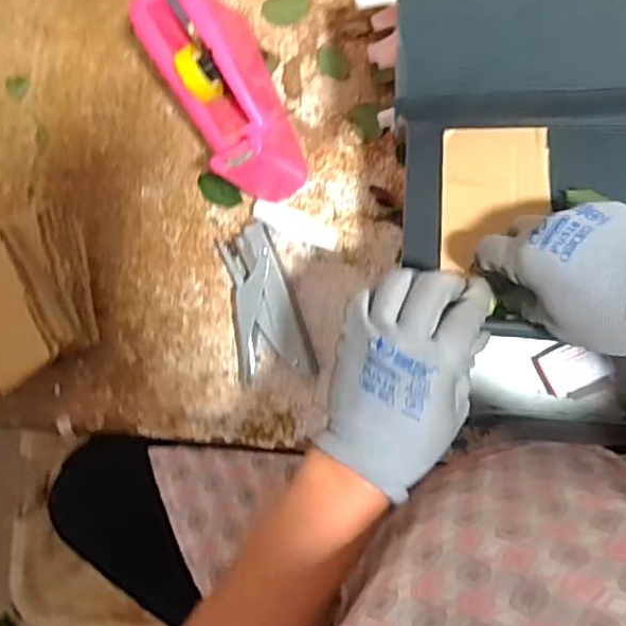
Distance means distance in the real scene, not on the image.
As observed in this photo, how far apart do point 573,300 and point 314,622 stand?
0.745 feet

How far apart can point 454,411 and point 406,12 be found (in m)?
0.261

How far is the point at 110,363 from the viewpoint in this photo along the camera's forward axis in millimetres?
680

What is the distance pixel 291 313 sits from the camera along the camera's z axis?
0.610 m

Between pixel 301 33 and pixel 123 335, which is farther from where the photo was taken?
pixel 123 335

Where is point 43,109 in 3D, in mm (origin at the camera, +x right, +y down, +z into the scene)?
(-281, -224, 683)

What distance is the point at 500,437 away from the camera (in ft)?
1.882

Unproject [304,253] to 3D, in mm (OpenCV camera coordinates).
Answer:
(-4, -63, 618)

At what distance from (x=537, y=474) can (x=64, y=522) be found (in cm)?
48.1

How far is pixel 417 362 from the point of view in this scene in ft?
1.211

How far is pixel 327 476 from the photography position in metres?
0.394

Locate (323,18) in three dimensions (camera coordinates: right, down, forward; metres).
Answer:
(0.013, -0.301, 0.598)

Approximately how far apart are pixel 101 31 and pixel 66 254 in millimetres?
239

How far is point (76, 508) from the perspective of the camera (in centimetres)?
68.6

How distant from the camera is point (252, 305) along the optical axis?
0.614 m

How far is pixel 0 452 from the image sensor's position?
1.788 metres

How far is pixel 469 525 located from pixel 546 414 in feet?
0.806

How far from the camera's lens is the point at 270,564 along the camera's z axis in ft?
1.276

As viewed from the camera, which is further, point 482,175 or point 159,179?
point 159,179

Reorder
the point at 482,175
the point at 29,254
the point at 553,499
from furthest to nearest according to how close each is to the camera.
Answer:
1. the point at 29,254
2. the point at 482,175
3. the point at 553,499

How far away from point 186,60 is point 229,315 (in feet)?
0.810

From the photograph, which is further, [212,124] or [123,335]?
[123,335]

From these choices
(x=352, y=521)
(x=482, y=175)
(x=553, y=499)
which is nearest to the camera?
(x=553, y=499)
